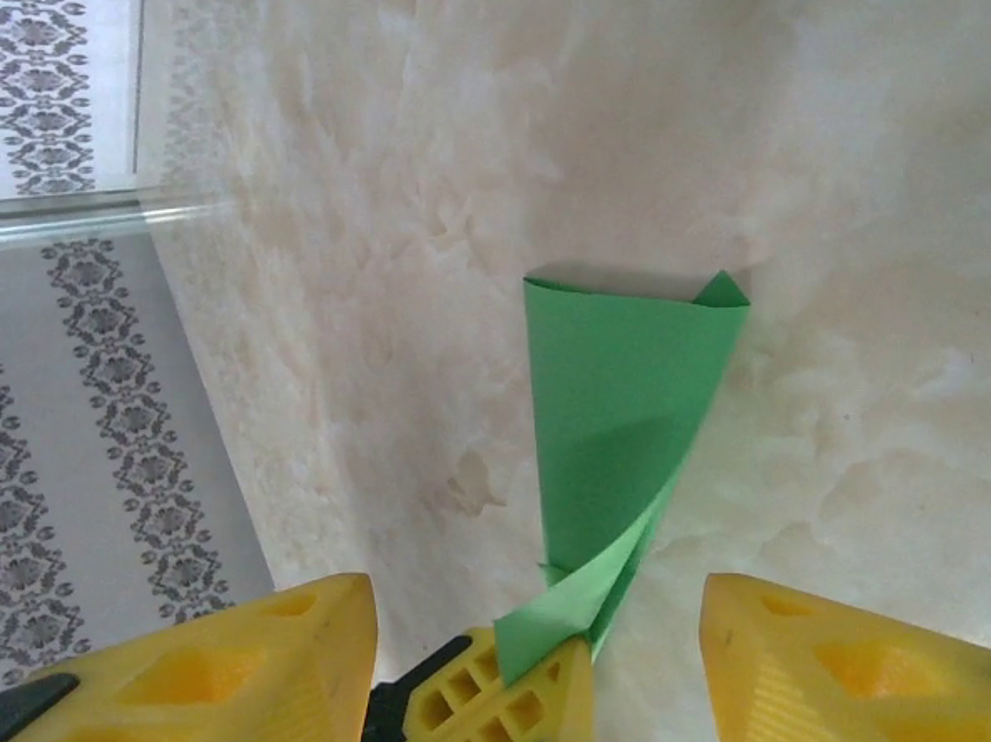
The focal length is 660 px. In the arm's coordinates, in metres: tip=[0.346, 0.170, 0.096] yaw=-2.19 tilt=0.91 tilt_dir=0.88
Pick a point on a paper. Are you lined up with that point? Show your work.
Paper: pixel (627, 405)
Where the gripper would land if lowered vertically: (847, 429)
Offset right in the image ≈ -0.062 m
Offset up in the image ≈ -0.017 m (measured parallel to the ground, though from here the point appears above the landing spot)
Image right, in the arm's axes = (cos(yaw), sin(yaw)) = (cos(-2.19), sin(-2.19)) = (-0.580, -0.814)
Image up, in the arm's axes = (-sin(yaw), cos(yaw)) = (0.814, -0.580)
Move = offset right × image right + offset up × image up = -0.062 × (-0.580, -0.814) + (-0.017) × (0.814, -0.580) = (0.022, 0.060) m
Goal = tip + move = (0.346, 0.170) + (0.022, 0.060) = (0.368, 0.230) m
Distance to move = √(0.022² + 0.060²) = 0.064 m
Lined up (within 0.02 m)? 0.064 ≥ 0.02, so no
